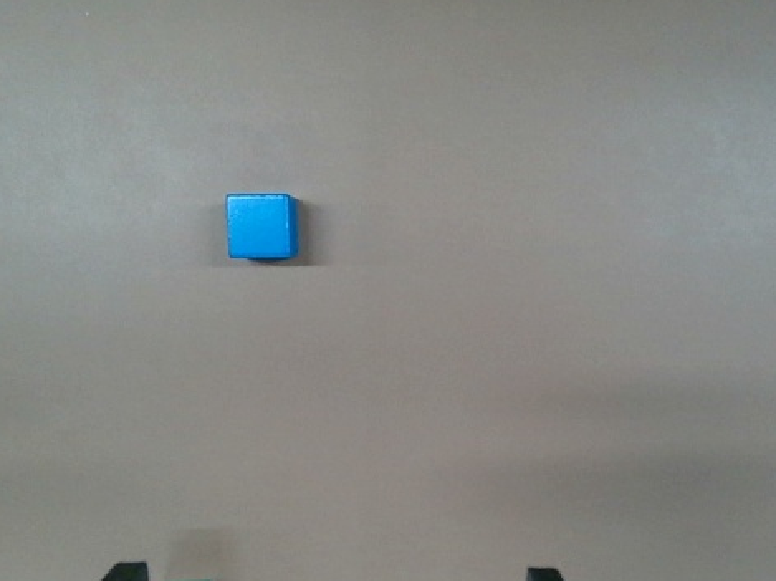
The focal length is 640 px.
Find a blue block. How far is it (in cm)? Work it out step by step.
Position in the image: (262, 219)
Edge pixels: (227, 226), (296, 226)
Size in the image = 296 - 227 = 69 px
True size ≈ 5.5 cm
Distance from the camera = focal length · true size / size in the image = 640 · 5.5 / 69 = 51.0 cm
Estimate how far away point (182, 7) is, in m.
0.525
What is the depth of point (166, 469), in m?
0.594
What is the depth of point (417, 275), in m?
0.561
